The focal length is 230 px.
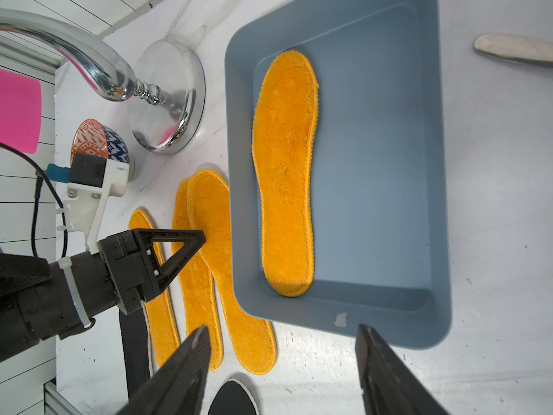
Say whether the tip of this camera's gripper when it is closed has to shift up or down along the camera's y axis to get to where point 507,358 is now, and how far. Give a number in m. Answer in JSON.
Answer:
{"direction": "down", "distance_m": 0.053}

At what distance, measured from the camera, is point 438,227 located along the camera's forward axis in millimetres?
180

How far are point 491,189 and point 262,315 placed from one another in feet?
0.707

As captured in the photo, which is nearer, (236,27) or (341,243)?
(341,243)

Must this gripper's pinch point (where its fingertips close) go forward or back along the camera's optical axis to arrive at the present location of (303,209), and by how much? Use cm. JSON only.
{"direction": "forward", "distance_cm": 13.8}

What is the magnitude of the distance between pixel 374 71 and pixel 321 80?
1.95 inches

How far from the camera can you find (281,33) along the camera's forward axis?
0.764 ft

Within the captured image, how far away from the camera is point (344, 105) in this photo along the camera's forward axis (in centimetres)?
22.1

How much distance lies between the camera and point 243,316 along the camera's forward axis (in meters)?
0.283

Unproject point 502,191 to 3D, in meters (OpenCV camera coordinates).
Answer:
(0.168, -0.011, 0.166)

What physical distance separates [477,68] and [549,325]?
0.590 feet

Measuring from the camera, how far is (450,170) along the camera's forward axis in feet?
0.596

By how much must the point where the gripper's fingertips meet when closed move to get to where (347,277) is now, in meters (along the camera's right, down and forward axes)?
(0.065, 0.012, 0.126)

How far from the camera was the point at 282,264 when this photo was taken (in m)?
0.249

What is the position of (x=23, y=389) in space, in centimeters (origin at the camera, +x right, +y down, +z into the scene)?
(-59.0, 39.6, 56.0)

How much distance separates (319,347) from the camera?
0.781 feet

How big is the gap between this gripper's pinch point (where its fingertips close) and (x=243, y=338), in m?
0.217

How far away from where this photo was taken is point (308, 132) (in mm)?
227

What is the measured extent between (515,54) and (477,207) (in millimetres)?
104

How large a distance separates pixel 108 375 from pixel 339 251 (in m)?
0.507

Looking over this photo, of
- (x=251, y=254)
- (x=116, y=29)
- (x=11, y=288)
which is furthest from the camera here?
(x=116, y=29)

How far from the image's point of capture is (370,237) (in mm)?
210

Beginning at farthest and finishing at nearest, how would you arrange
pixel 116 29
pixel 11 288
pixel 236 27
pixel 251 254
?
pixel 116 29
pixel 236 27
pixel 251 254
pixel 11 288

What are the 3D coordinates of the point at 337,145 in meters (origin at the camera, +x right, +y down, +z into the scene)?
(0.060, -0.056, 0.225)

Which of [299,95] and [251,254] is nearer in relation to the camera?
[299,95]

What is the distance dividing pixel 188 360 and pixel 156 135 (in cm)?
33.0

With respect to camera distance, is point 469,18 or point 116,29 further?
point 116,29
